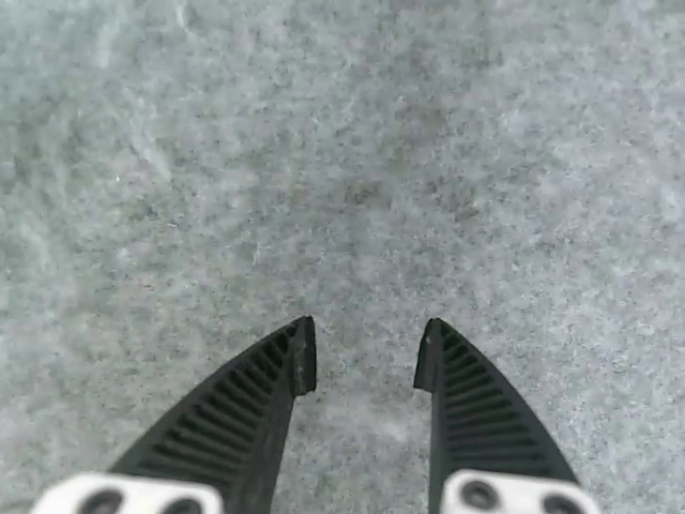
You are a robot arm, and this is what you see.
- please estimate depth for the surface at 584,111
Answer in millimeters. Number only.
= 155
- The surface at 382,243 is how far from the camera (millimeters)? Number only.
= 155
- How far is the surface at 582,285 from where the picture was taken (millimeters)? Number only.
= 160
